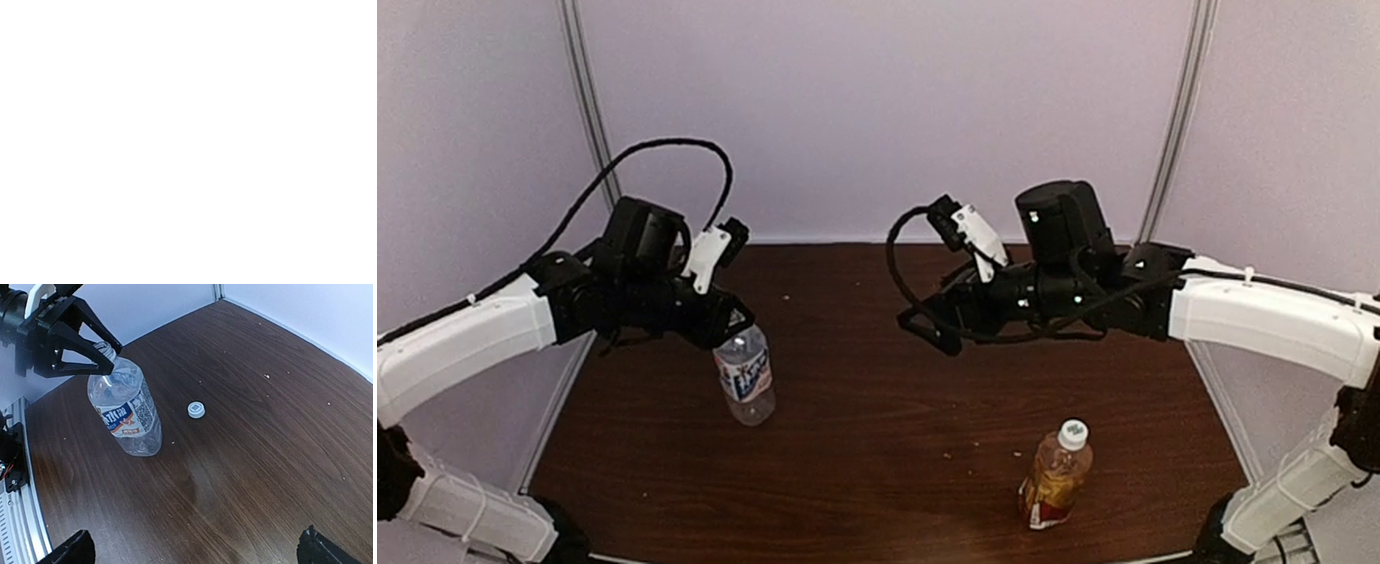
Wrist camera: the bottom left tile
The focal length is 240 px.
How far does pixel (17, 385) lie from the point of view of this shot? Say it as you would aloud.
Answer: Five hundred seventy-six millimetres
Can you measure pixel (83, 500) to pixel (192, 442)? Say it as you would aloud.
Answer: Two hundred nineteen millimetres
Is pixel (136, 557) nearer to the camera than pixel (32, 375), or the other way round?
Answer: Pixel (136, 557)
distance from pixel (136, 557) to pixel (52, 466)? Say it as you would aloud.
Answer: Two hundred sixty millimetres
i need the depth for pixel (242, 482)
Say it as you would aloud.
Answer: Three hundred fifty-four millimetres
Say the depth of pixel (52, 466). Say it as you would aloud.
Answer: Four hundred thirty-eight millimetres
